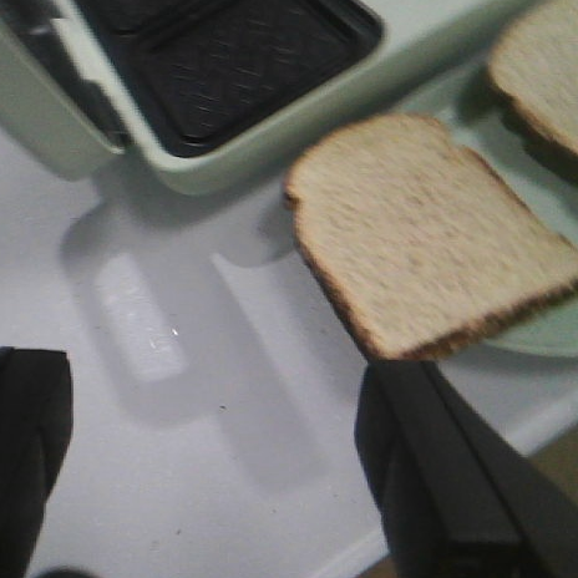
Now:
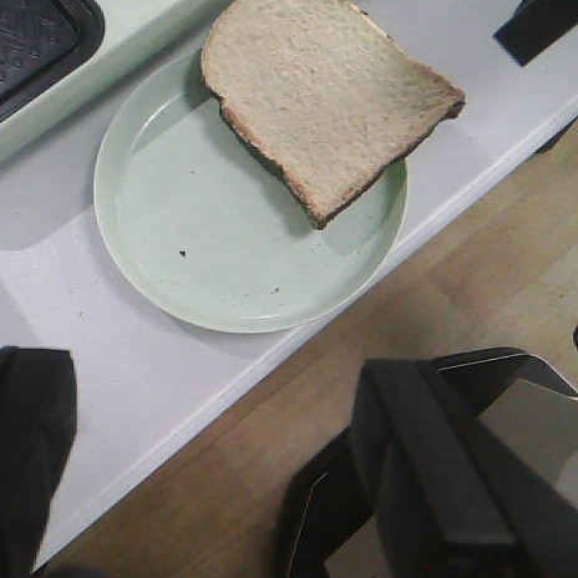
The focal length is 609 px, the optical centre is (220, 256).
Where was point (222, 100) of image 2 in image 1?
[514, 101]
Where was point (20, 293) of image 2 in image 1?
[256, 314]
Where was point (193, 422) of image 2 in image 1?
hidden
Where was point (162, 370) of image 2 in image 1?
hidden
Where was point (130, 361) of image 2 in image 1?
hidden
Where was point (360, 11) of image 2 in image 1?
out of view
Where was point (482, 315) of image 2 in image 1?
out of view
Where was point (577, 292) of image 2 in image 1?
out of view
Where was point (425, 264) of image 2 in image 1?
out of view
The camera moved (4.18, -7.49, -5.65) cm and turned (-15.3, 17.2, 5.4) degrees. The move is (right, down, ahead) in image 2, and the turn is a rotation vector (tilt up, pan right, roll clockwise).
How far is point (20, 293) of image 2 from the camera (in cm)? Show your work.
Match in image 1: (256, 314)
Lens distortion: small
With the camera's turn undone = (256, 314) rotated by (15.3, -17.2, -5.4) degrees = (66, 154)
Parallax in y = 154 − 293 = -139 px
Pixels from centre = 154 − 256 = -102 px
Depth = (focal length × move down − pixels from centre × move ahead) ÷ parallax = (609 × (-7.49) − (-102) × (-5.65)) ÷ (-139) = (-4561.41 − 576.3) ÷ (-139) = -5137.71 ÷ (-139) = 37.0 cm
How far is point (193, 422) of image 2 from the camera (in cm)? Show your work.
Match in image 1: hidden, so can't triangulate
Estimated depth ≈ 34.6 cm
